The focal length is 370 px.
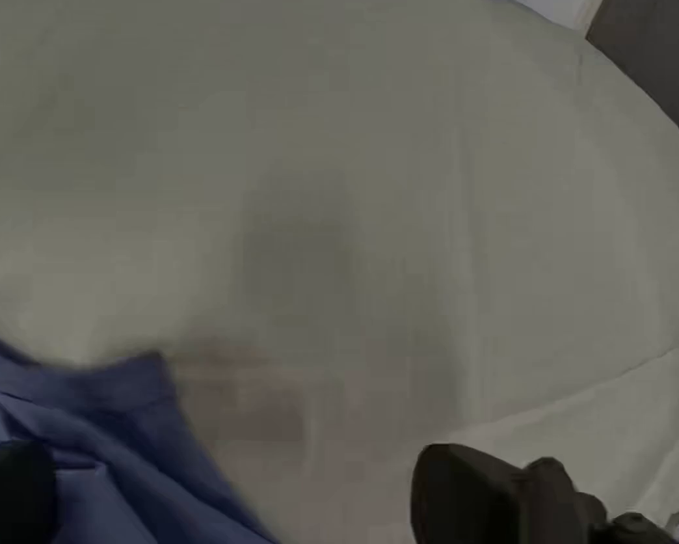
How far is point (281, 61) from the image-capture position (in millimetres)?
200

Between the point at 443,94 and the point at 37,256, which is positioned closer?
the point at 37,256

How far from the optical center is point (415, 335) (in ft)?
0.481

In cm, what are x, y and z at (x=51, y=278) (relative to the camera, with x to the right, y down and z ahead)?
(-10.0, 0.2, 10.2)

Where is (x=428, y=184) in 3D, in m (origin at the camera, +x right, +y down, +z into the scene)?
(0.047, -0.044, 0.187)

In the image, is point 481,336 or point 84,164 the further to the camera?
point 481,336

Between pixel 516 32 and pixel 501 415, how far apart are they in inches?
20.25

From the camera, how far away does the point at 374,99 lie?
209 mm

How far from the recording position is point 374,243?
0.157 m

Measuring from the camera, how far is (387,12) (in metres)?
0.296

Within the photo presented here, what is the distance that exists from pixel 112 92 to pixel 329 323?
15.6 cm

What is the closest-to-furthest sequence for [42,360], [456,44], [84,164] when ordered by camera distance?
[42,360] < [84,164] < [456,44]

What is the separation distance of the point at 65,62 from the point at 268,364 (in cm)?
20.3

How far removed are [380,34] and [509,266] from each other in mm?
206

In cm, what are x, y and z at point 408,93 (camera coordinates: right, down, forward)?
(5.0, -11.4, 22.5)

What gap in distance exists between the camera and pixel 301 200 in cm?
15.4

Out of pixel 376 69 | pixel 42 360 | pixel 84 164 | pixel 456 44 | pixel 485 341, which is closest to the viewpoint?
pixel 42 360

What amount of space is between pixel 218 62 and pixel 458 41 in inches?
9.83

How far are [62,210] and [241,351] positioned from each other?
90 mm

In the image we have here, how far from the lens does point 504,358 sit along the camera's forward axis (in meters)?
0.159

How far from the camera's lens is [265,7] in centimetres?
23.4

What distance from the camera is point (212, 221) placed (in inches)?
5.31

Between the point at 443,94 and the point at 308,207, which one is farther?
the point at 443,94
